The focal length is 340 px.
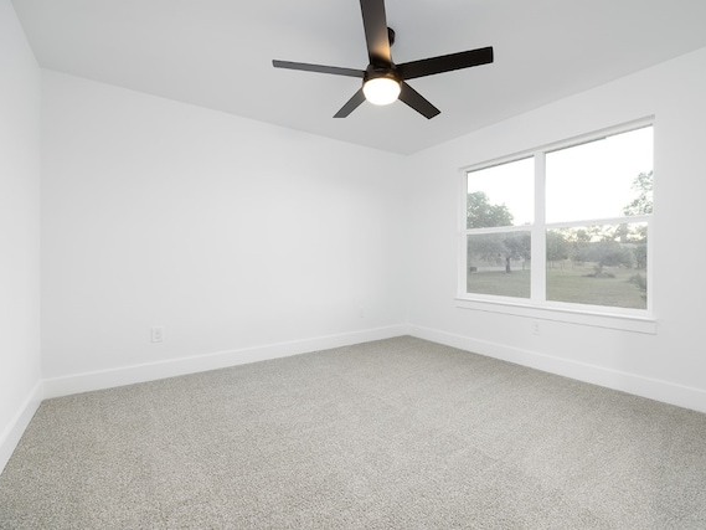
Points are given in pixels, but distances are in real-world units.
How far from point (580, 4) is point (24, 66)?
3384 mm

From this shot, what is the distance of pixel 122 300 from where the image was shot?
293 cm

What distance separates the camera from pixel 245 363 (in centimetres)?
345

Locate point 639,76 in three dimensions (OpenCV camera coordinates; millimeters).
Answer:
(2181, -1432, 2458)

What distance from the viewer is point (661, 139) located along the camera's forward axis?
2.38 metres

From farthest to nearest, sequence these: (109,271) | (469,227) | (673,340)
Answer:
(469,227) > (109,271) > (673,340)

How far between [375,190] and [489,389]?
2.76m

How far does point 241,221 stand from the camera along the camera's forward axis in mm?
3479

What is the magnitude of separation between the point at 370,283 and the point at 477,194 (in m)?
1.70

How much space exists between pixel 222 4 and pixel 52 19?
1.08 meters

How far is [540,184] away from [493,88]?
106cm

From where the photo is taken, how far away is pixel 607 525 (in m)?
1.27

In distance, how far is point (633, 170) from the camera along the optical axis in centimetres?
264

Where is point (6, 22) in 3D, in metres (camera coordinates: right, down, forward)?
(-1.88, -1.31, 1.95)

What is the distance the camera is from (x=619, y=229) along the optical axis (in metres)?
2.73

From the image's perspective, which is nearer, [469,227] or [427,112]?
[427,112]

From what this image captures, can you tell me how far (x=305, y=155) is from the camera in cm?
386

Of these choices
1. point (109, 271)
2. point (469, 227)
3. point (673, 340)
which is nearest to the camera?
point (673, 340)

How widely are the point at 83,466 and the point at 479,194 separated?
3998 mm

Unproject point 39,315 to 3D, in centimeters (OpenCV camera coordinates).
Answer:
(-230, 38, 262)

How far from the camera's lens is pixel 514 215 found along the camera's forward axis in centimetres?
354

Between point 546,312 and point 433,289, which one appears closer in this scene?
point 546,312

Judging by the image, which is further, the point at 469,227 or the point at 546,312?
the point at 469,227
